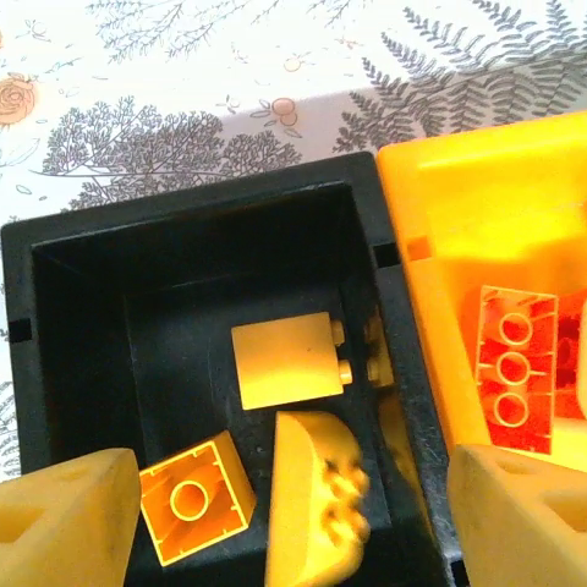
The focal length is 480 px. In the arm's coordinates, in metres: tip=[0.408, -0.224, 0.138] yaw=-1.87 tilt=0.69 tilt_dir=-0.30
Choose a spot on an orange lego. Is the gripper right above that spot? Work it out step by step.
Orange lego: at (197, 494)
Spot straight below the gripper: (293, 442)
Error right in the picture ≈ -0.033 m
Error up in the picture ≈ -0.018 m
Picture right, in the arm's axes = (cos(yaw), sin(yaw)) = (cos(-1.87), sin(-1.87)) = (-0.295, -0.956)
Picture up, in the arm's axes = (-sin(yaw), cos(yaw)) = (0.956, -0.295)
Move = error right × picture right + error up × picture up = -0.033 × (-0.295, -0.956) + (-0.018) × (0.956, -0.295) = (-0.007, 0.037) m
Target = tip + move = (0.408, -0.224) + (-0.007, 0.037) = (0.401, -0.187) m
Length of the move = √((-0.007)² + 0.037²) = 0.038 m
Lined up (within 0.02 m)? 0.038 ≥ 0.02, so no
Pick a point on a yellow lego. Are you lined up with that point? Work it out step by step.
Yellow lego: at (289, 363)
Spot straight below the gripper: (293, 442)
Error right in the picture ≈ 0.000 m
Error up in the picture ≈ 0.028 m
Picture right, in the arm's axes = (cos(yaw), sin(yaw)) = (cos(-1.87), sin(-1.87)) = (-0.295, -0.956)
Picture up, in the arm's axes = (-sin(yaw), cos(yaw)) = (0.956, -0.295)
Move = error right × picture right + error up × picture up = 0.000 × (-0.295, -0.956) + 0.028 × (0.956, -0.295) = (0.027, -0.008) m
Target = tip + move = (0.408, -0.224) + (0.027, -0.008) = (0.435, -0.232) m
Length of the move = √(0.027² + (-0.008)²) = 0.028 m
Lined up (within 0.02 m)? 0.028 ≥ 0.02, so no
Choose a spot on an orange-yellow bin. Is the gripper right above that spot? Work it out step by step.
Orange-yellow bin: at (550, 204)
Spot straight below the gripper: (293, 442)
Error right in the picture ≈ 0.116 m
Error up in the picture ≈ 0.098 m
Picture right, in the arm's axes = (cos(yaw), sin(yaw)) = (cos(-1.87), sin(-1.87)) = (-0.295, -0.956)
Picture up, in the arm's axes = (-sin(yaw), cos(yaw)) = (0.956, -0.295)
Move = error right × picture right + error up × picture up = 0.116 × (-0.295, -0.956) + 0.098 × (0.956, -0.295) = (0.059, -0.140) m
Target = tip + move = (0.408, -0.224) + (0.059, -0.140) = (0.467, -0.364) m
Length of the move = √(0.059² + (-0.140)²) = 0.152 m
Lined up (within 0.02 m)? 0.152 ≥ 0.02, so no
